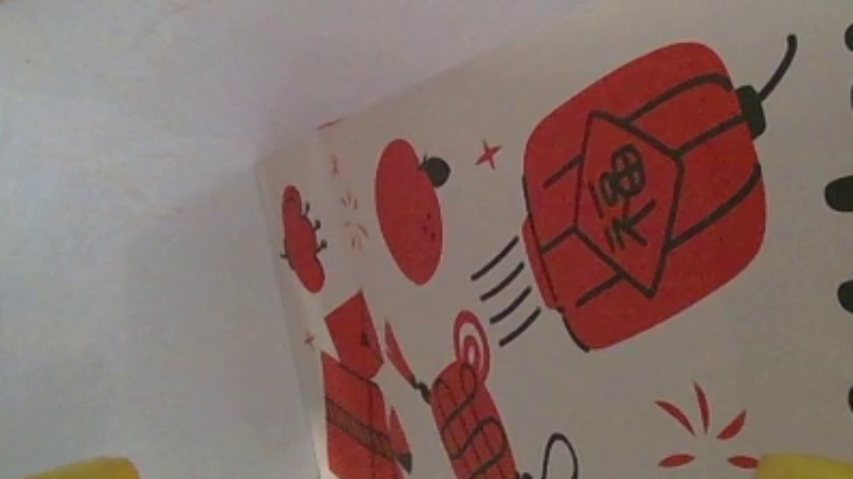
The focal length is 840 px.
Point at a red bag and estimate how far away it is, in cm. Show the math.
Pixel: (642, 187)
Endpoints: (613, 74), (732, 277)
Size in the image = √((732 - 613)² + (277 - 74)²) = 235 px
Actual size ≈ 4.0 cm
Distance from the camera = focal length × actual size / size in the image = 840 × 4.0 / 235 = 14.3 cm
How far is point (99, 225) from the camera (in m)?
0.284
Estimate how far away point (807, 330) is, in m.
0.121
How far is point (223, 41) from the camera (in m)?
0.314
